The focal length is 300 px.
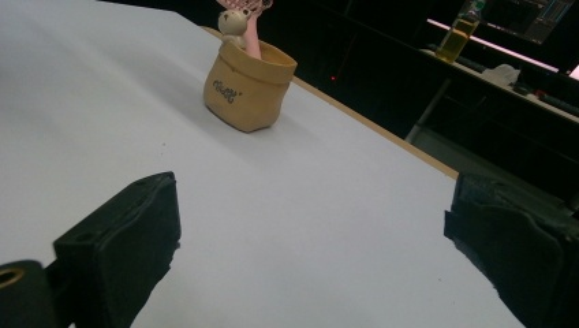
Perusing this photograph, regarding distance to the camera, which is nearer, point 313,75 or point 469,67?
point 469,67

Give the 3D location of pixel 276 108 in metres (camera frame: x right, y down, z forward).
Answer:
(-0.013, -0.058, 0.312)

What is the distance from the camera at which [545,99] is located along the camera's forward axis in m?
1.195

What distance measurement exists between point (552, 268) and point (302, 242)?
0.526 ft

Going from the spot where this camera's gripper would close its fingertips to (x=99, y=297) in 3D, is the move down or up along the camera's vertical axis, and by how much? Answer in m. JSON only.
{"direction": "down", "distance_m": 0.019}

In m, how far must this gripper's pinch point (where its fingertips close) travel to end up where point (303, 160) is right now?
0.191

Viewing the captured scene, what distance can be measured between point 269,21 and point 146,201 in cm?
190.0

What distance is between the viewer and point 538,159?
140.0 centimetres

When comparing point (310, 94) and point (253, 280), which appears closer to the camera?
point (253, 280)

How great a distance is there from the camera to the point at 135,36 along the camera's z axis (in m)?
0.425

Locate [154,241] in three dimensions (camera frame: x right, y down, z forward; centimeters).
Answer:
(-3.3, 1.9, 7.4)

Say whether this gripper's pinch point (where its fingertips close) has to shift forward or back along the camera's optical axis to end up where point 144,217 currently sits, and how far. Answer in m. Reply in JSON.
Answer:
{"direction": "back", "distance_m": 0.043}

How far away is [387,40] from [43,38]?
1.038 m

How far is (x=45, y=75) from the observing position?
0.267 meters

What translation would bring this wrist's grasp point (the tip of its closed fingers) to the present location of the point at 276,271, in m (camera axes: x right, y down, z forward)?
(-0.016, 0.059, 0.069)

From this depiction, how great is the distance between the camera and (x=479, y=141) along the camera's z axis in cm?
151.0

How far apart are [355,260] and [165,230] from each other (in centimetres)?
16.4

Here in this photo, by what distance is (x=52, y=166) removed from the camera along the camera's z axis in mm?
188

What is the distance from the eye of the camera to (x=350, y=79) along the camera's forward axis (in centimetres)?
172.9

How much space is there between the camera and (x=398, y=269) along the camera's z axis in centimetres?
21.8

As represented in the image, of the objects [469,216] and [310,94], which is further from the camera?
[310,94]

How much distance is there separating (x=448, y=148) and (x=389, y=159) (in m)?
1.416

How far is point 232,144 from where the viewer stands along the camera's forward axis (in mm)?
281

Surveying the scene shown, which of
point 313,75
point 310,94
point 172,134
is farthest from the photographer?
point 313,75

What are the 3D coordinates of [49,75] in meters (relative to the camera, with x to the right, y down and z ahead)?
(-0.219, -0.081, 0.270)

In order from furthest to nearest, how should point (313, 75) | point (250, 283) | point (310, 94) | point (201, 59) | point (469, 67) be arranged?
1. point (313, 75)
2. point (469, 67)
3. point (310, 94)
4. point (201, 59)
5. point (250, 283)

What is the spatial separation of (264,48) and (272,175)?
14.9 centimetres
